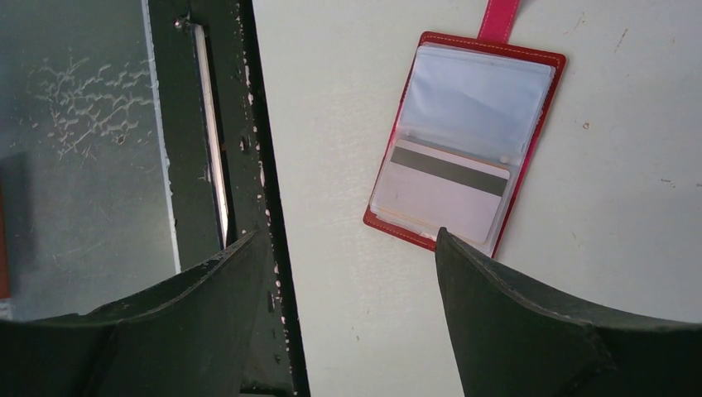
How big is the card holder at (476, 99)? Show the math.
Actual span ≈ 15.7 cm
Edges: (429, 248), (495, 44)
Span in pixels = √((495 - 429)² + (248 - 44)²) = 214 px
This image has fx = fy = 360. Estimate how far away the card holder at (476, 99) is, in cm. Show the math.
Depth = focal length × actual span / span in pixels = 360 × 15.7 / 214 = 26.4 cm
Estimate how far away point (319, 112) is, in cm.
31.7
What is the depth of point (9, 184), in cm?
50.0
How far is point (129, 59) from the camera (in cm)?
40.5
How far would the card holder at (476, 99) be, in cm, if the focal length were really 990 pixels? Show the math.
Depth = focal length × actual span / span in pixels = 990 × 15.7 / 214 = 72.6 cm
